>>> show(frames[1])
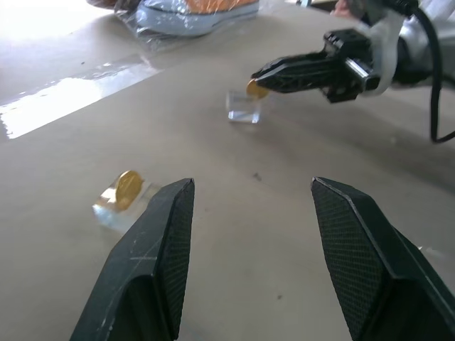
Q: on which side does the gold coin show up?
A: left
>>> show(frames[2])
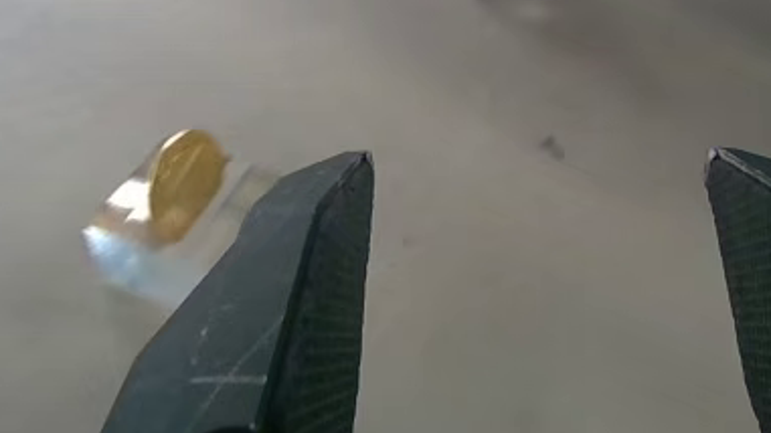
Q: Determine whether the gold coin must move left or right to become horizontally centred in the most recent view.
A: right
